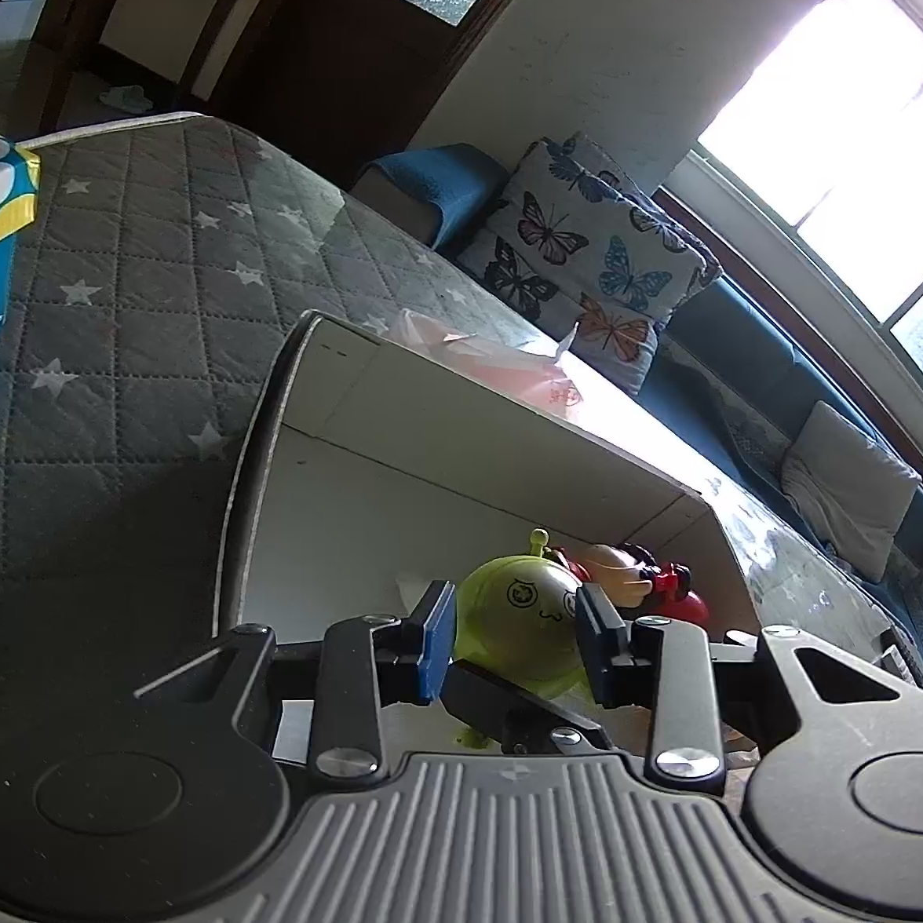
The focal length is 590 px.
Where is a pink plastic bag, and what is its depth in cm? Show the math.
Position in the image: (533, 379)
Edge pixels: (400, 311), (565, 373)
Size in pixels = √((565 - 400)² + (373 - 311)²) = 176 px
Actual size ≈ 10.8 cm
Depth = focal length · actual size / size in pixels = 590 · 10.8 / 176 = 36.2 cm
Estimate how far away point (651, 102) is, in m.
1.649
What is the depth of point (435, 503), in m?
0.309
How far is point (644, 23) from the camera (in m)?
1.493
